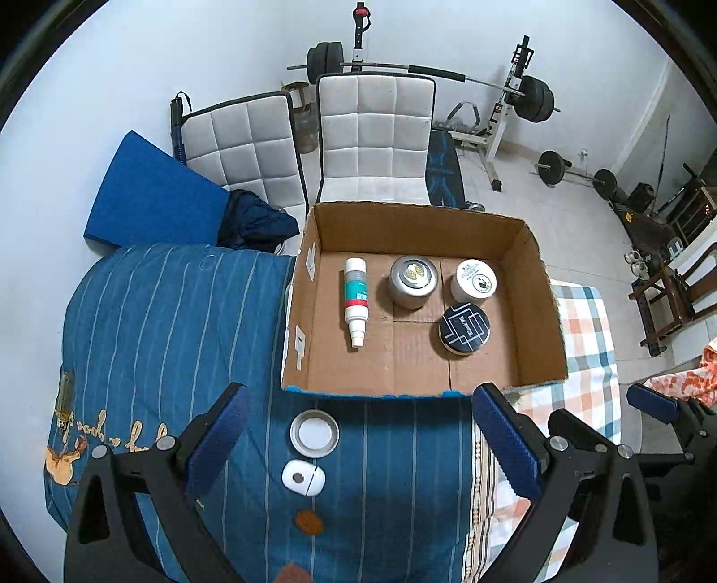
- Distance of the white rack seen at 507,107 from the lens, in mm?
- 1242 mm
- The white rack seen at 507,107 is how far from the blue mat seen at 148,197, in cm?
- 193 cm
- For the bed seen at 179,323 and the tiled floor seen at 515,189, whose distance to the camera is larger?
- the tiled floor
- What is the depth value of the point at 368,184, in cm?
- 97 cm
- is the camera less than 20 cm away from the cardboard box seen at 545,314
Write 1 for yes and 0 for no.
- 0
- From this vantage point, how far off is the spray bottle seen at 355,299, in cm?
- 38 cm
